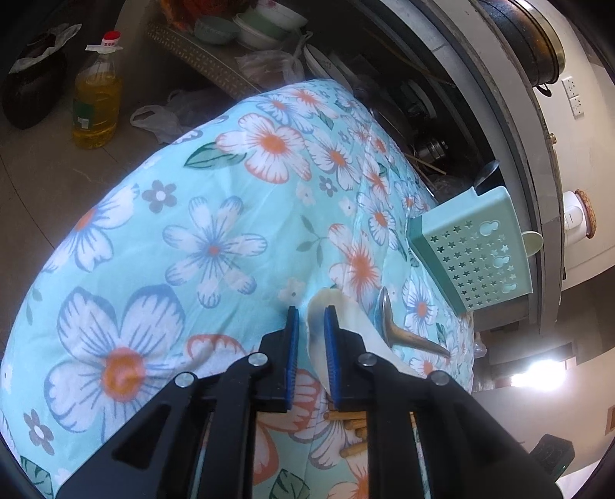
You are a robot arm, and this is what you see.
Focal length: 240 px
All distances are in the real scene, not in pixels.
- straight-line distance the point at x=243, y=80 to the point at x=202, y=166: 41.6 cm
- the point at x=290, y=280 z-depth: 11.7 cm
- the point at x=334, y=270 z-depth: 14.4 cm
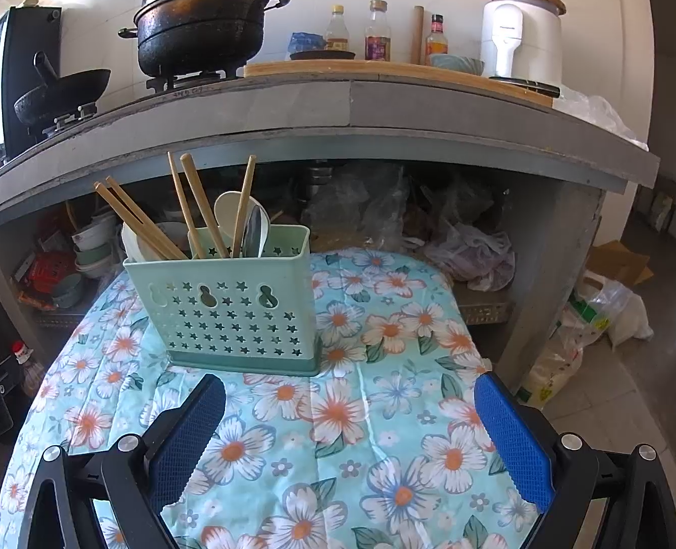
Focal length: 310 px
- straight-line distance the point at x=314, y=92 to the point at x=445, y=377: 34.6 cm
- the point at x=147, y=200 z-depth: 90.7 cm
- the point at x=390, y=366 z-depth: 31.2 cm
